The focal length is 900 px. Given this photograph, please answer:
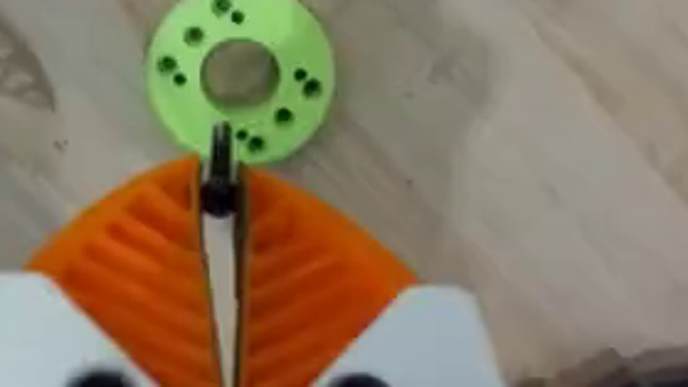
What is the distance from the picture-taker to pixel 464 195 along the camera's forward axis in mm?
464

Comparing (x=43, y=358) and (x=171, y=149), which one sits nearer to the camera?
(x=43, y=358)

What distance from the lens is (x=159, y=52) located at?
417 mm

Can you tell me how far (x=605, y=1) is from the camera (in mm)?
443

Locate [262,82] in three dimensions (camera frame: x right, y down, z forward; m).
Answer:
(-0.040, -0.054, 0.435)

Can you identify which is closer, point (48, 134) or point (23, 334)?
point (23, 334)

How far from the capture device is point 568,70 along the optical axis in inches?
17.74

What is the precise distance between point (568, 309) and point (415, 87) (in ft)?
0.466

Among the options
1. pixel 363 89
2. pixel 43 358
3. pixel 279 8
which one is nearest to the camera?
pixel 43 358

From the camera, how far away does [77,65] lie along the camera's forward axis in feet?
1.402

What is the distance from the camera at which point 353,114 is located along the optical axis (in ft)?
1.466

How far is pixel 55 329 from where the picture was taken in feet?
0.413

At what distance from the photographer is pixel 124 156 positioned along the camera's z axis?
0.443 meters

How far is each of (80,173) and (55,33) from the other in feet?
0.236

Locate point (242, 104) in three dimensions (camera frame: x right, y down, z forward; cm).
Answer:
(-4.9, -4.3, 43.6)

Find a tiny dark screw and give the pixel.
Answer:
(218, 161)

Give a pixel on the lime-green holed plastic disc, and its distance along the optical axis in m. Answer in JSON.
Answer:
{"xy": [237, 70], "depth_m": 0.434}

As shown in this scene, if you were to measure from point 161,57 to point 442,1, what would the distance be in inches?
5.35

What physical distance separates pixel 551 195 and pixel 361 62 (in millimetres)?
117
